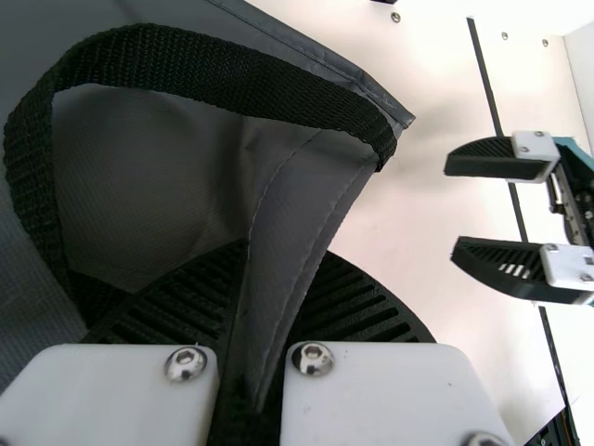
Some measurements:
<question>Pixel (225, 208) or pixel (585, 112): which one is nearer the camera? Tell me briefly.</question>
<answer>That would be pixel (225, 208).</answer>
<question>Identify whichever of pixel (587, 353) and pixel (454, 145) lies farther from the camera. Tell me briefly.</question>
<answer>Pixel (587, 353), I'd say.</answer>
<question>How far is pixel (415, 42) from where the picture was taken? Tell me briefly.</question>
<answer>The camera is 46.6cm from pixel (415, 42).</answer>
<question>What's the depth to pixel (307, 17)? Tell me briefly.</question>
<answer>Roughly 38.4cm.</answer>
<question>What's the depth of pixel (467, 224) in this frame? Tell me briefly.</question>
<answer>I'd say 46.8cm.</answer>
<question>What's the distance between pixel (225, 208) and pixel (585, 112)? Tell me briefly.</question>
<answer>Somewhere around 75.0cm.</answer>
